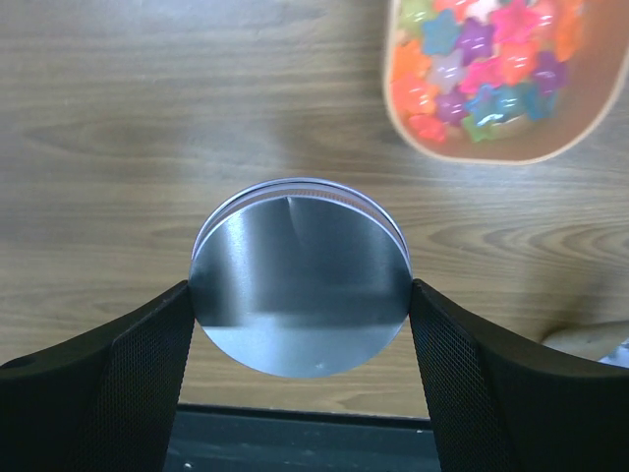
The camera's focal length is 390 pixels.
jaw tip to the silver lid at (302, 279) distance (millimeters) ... 15
